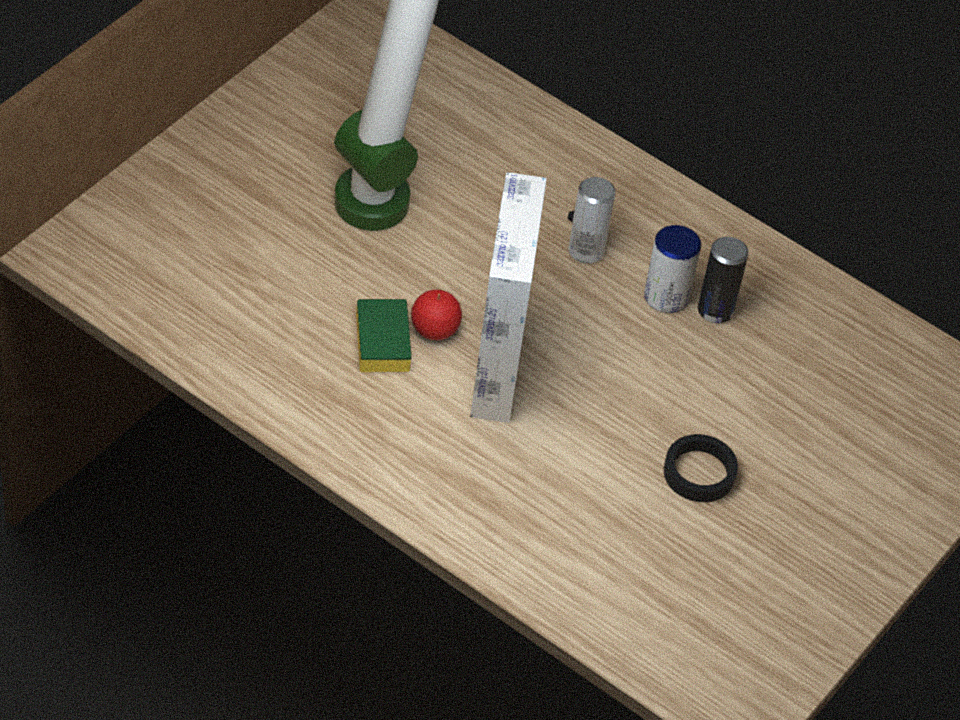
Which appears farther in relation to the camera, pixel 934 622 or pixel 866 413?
pixel 934 622

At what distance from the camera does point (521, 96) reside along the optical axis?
4.034 metres

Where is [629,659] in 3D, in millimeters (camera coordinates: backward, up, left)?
(-3390, -385, -192)

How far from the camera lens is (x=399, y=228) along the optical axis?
12.585 ft

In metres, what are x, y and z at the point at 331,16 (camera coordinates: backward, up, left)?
(-4.110, 0.536, 0.232)

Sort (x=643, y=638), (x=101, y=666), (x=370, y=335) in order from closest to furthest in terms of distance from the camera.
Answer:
(x=643, y=638)
(x=370, y=335)
(x=101, y=666)

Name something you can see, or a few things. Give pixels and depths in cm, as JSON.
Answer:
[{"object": "sponge", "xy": [383, 335], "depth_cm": 365.9}, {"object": "box", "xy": [507, 296], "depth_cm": 342.3}]

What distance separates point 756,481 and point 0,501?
131.5 centimetres

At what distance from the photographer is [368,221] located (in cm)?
380.7

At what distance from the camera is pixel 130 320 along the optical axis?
144.83 inches

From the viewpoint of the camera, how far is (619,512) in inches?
139.36

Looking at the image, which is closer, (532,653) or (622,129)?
(532,653)

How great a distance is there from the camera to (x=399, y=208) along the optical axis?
12.518ft

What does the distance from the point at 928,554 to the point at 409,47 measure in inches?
38.71

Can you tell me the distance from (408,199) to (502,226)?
403 mm

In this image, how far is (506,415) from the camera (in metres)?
3.609

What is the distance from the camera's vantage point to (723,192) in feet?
15.820

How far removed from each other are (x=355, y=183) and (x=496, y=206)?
8.71 inches
